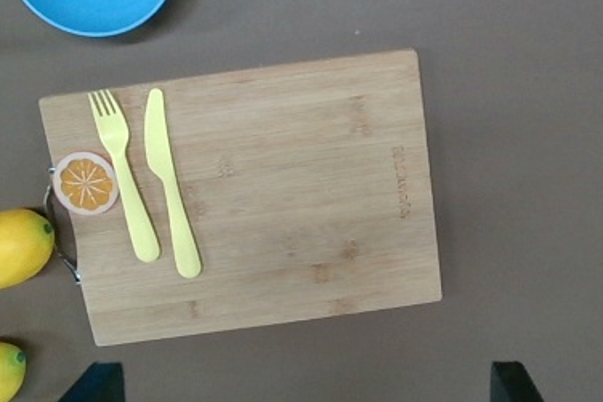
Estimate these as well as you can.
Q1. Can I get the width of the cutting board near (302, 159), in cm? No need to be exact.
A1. 32

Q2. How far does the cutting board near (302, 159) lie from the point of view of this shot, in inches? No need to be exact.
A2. 22

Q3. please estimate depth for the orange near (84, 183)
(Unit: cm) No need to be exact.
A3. 55

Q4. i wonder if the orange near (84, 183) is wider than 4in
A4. nope

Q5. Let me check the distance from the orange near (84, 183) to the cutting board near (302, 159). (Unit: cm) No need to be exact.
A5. 19

